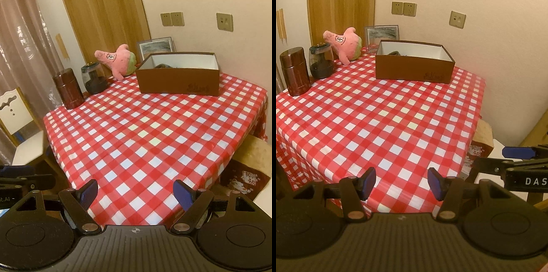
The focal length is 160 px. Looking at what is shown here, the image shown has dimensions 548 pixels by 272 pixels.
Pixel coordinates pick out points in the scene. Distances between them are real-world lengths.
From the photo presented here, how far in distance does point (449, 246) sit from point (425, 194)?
12.37 inches

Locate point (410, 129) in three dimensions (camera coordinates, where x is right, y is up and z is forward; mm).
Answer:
(-4, 20, 478)

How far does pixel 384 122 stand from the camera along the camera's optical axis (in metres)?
0.48

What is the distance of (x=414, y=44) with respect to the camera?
74.3 cm

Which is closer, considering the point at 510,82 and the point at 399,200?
the point at 399,200

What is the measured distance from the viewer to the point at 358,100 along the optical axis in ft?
1.77

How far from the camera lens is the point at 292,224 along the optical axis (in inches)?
1.66

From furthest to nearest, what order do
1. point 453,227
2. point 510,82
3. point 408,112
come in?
point 510,82 > point 408,112 > point 453,227

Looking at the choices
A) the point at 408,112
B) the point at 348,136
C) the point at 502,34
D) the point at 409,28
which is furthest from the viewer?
the point at 409,28

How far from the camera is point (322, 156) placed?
1.197ft

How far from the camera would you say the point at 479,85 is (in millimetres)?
733

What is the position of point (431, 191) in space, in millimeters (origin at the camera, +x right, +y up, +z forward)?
(46, -130, 348)

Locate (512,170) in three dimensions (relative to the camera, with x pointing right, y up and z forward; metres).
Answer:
(0.091, -0.032, 0.117)

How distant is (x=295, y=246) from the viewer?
0.108ft

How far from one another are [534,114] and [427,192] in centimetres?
90.0

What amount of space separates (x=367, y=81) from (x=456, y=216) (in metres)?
0.66

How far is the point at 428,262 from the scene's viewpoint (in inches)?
1.46

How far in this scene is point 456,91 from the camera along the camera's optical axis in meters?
0.66

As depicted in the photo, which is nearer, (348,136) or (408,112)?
(348,136)

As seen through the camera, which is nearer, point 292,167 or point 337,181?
point 337,181

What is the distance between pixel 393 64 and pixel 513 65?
0.66 m

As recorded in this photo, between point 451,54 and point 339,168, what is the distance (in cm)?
83.9

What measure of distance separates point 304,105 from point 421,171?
48.7cm
